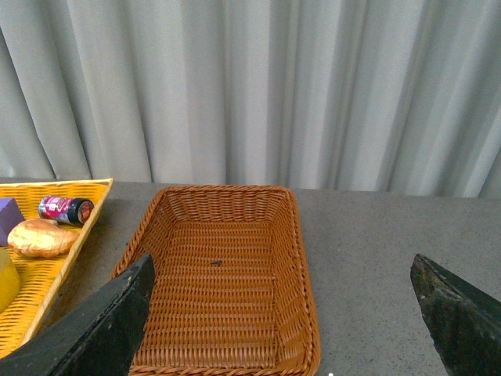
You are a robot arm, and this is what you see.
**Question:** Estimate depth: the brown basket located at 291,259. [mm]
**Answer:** 427

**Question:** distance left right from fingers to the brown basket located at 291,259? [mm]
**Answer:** 47 to the right

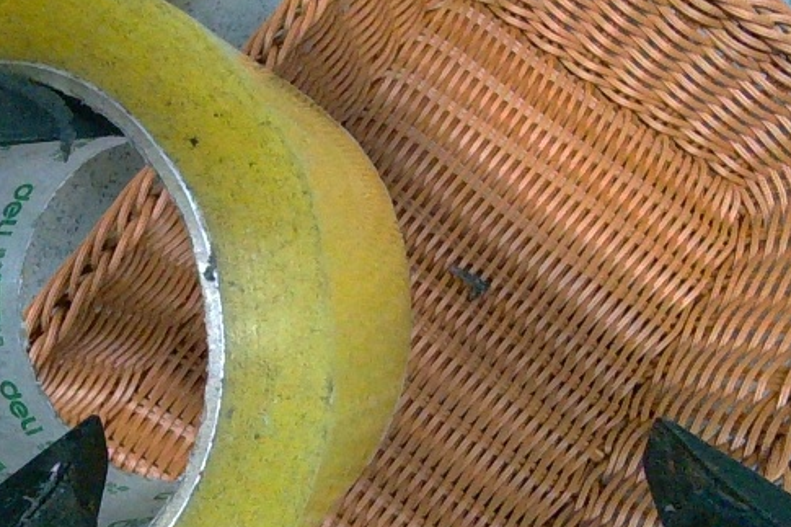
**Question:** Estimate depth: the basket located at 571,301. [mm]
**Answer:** 271

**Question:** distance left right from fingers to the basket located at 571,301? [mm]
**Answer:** 100 to the right

